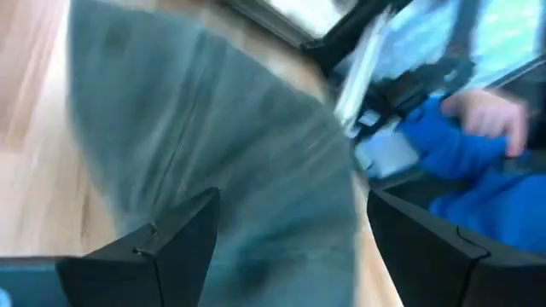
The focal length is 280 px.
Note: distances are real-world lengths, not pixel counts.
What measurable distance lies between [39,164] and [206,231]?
0.071 metres

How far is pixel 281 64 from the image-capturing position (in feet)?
0.974

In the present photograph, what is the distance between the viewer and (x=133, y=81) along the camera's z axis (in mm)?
109

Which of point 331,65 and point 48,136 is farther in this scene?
point 331,65

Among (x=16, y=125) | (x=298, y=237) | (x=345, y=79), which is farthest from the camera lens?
(x=345, y=79)

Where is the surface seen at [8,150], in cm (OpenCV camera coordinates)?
(-9.5, -0.2, 9.7)

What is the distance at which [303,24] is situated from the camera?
0.361 m

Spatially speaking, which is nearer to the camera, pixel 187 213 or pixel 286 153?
pixel 187 213

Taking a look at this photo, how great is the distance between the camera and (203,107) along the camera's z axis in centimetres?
11.6

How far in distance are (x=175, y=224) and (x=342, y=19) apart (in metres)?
0.367

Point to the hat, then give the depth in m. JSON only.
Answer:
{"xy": [230, 153], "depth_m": 0.126}

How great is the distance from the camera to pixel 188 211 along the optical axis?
81 mm

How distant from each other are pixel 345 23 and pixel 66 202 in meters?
0.360

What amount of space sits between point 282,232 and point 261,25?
256 mm

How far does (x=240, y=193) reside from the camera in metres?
0.128

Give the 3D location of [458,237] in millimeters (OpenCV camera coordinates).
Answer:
(46, 21, 69)

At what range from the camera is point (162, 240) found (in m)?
0.063

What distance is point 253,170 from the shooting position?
0.427 feet
